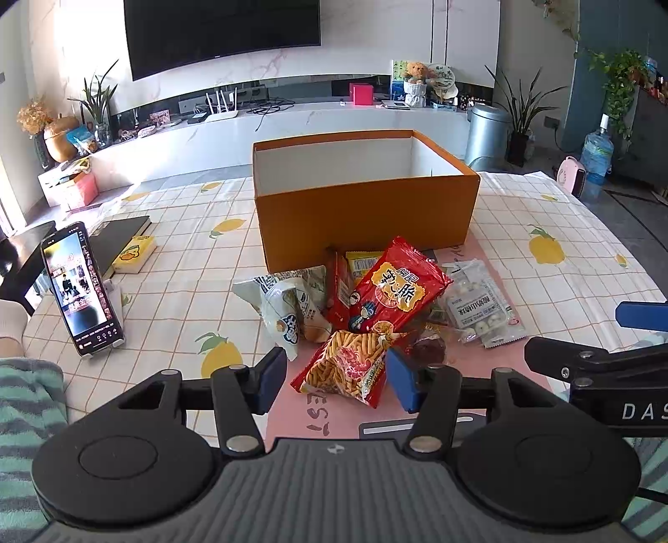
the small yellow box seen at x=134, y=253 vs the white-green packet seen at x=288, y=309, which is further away the small yellow box
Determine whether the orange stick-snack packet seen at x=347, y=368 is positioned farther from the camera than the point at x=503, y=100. no
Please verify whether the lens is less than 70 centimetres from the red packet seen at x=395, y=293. yes
